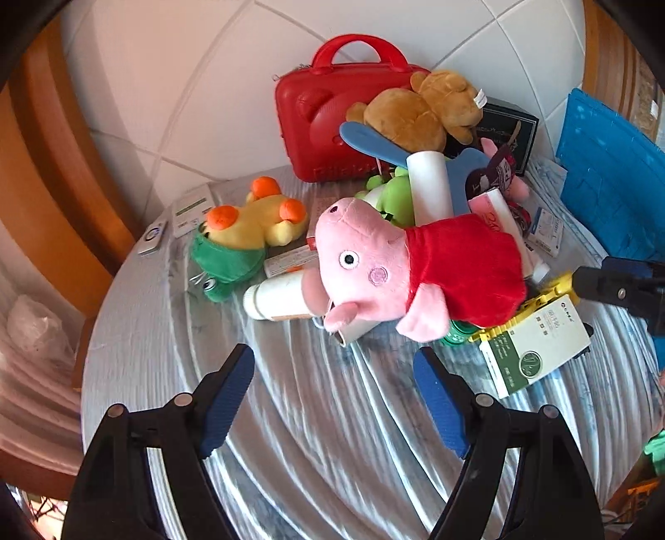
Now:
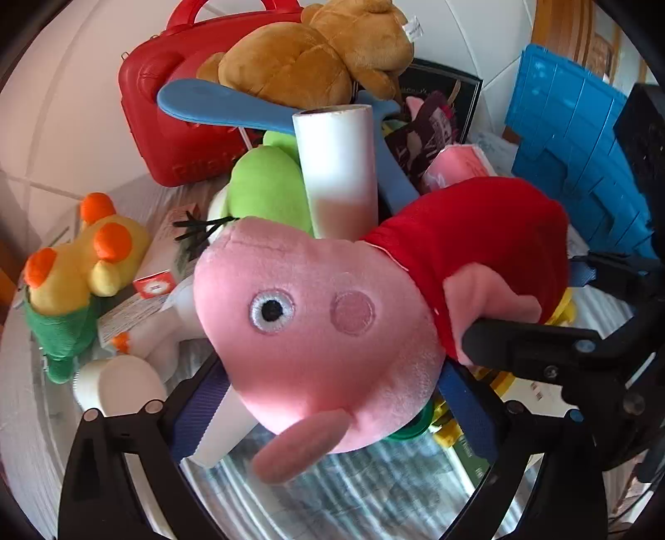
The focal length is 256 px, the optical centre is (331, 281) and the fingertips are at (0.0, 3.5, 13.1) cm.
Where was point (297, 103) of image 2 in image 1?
[415, 148]
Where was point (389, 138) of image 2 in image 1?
[469, 178]
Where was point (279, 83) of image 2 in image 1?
[405, 134]
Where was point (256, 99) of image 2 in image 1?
[391, 143]
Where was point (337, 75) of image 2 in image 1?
[437, 131]
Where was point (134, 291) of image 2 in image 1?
[299, 245]
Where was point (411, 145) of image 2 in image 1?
[482, 183]
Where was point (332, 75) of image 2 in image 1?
[434, 131]
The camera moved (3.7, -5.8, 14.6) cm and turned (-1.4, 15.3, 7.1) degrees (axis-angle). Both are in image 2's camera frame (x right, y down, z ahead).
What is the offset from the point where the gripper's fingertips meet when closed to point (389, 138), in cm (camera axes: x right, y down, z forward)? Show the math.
Match in image 1: (469, 178)
Lens distortion: too large to triangulate
Depth by eye ≈ 18.8 cm
Right of the camera ≈ 4.9 cm
Down from the camera ≈ -12.1 cm
Offset = (right, down, depth) - fingertips = (4.9, -12.1, 18.8) - (0.0, 3.5, 13.1) = (4.9, -15.6, 5.7) cm
Between the fingers? no
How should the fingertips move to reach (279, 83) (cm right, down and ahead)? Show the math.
Match in image 1: (405, 134)
Lens distortion: too large to triangulate
Depth by eye ≈ 14.6 cm
Right of the camera ≈ -3.9 cm
Down from the camera ≈ -14.9 cm
Offset = (right, down, depth) - fingertips = (-3.9, -14.9, 14.6) - (0.0, 3.5, 13.1) = (-3.9, -18.4, 1.5) cm
Between the fingers? no
